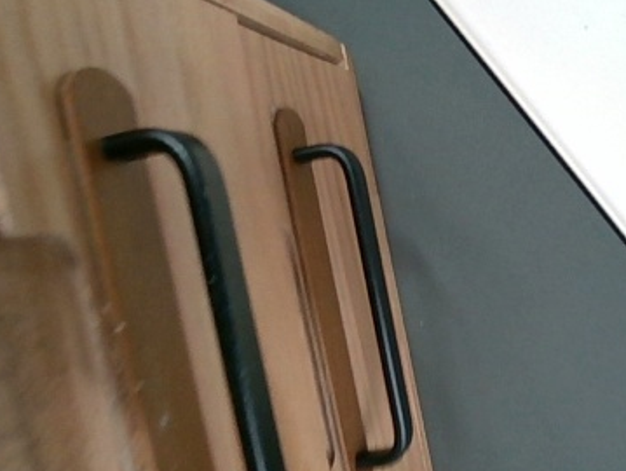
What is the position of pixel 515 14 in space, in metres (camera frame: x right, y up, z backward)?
(0.129, 0.141, -0.421)

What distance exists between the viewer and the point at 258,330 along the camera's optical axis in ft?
0.902

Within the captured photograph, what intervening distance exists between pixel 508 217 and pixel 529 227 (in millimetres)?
15

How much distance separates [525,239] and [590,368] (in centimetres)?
9.6

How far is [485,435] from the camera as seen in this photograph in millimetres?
453

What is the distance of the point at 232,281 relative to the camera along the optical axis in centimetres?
21.7

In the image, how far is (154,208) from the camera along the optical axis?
9.17 inches

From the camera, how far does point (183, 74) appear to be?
0.884ft

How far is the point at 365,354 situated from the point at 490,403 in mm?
132

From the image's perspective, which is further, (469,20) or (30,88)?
(469,20)

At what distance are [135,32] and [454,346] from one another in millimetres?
301

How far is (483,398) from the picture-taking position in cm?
45.2

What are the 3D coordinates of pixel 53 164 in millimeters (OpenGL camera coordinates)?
(-72, 20, -201)

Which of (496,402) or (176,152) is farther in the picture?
(496,402)

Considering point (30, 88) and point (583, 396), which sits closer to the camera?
point (30, 88)

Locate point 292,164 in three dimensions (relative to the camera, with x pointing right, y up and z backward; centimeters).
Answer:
(-0.9, 3.4, -33.7)

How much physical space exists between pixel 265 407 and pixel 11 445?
0.074m

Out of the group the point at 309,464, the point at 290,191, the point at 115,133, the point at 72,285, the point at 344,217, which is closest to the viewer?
the point at 72,285

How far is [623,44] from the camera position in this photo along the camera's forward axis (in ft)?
1.302

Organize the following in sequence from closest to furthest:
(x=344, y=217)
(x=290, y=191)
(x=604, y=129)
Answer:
(x=290, y=191) → (x=344, y=217) → (x=604, y=129)

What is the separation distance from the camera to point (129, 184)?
0.740 ft

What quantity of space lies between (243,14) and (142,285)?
0.163 metres

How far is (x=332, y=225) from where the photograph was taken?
14.44 inches
